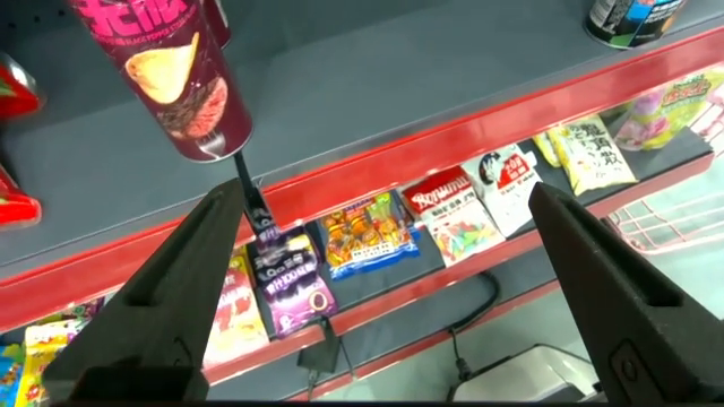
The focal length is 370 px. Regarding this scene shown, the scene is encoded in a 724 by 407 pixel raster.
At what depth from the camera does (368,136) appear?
293mm

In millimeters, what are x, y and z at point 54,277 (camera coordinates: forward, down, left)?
(264, 48, 219)

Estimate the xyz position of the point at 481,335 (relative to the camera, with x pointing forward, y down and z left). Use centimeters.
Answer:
(106.5, 35.7, -34.0)

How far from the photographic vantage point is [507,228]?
692 mm

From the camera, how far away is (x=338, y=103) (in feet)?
1.03

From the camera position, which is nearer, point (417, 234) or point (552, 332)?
point (417, 234)

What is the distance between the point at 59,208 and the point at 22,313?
80mm

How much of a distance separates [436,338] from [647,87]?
0.80 meters

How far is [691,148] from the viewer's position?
77.8 centimetres

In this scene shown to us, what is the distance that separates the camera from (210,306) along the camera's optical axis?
0.10 meters

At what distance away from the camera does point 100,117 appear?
325mm

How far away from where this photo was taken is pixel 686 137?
0.79 meters

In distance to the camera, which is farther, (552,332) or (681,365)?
(552,332)

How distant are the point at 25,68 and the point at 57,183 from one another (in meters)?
0.17

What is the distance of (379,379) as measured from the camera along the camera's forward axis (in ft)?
3.25

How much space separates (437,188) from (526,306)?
24.90 inches

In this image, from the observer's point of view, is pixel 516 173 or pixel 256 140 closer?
pixel 256 140

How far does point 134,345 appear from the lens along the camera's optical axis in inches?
2.74

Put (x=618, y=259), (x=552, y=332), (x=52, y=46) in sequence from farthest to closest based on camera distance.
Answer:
(x=552, y=332)
(x=52, y=46)
(x=618, y=259)

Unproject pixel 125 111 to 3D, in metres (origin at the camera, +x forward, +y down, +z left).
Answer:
(0.327, -0.088, 0.210)

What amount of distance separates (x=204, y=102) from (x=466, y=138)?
0.20 m

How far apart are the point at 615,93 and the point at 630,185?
50.9 centimetres

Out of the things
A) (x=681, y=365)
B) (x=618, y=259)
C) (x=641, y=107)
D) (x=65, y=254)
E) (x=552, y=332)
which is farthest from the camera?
(x=552, y=332)
